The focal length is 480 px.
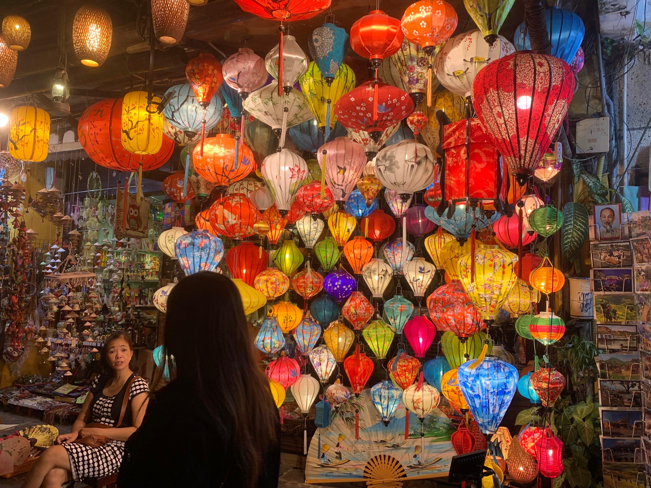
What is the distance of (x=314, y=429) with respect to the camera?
4.85m

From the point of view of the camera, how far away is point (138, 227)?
4.37m

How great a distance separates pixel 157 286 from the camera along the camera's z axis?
298 inches

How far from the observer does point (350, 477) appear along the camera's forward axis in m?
4.25

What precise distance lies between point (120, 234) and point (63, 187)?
473 centimetres

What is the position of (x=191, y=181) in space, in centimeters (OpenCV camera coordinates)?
(-117, -55, 421)

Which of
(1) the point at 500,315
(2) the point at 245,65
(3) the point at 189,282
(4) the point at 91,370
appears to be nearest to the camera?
(3) the point at 189,282

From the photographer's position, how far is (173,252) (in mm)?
4025

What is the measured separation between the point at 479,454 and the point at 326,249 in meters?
2.16

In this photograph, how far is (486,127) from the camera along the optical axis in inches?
82.4

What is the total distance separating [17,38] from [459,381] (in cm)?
379

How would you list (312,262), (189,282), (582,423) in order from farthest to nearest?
(312,262) → (582,423) → (189,282)

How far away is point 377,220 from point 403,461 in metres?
2.13

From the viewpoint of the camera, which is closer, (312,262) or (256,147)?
(256,147)

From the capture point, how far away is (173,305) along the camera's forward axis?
1258 millimetres

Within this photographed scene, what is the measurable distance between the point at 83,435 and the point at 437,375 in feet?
8.21

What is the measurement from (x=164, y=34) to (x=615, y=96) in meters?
4.11

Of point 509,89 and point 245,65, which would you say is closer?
point 509,89

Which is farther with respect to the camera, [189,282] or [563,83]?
[563,83]

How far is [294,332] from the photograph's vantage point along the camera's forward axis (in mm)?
4159

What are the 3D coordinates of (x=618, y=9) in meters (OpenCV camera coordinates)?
(2.44, -1.95, 3.95)

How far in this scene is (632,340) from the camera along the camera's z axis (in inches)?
128

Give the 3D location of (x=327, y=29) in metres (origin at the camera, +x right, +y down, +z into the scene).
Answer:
(0.01, -1.23, 2.74)
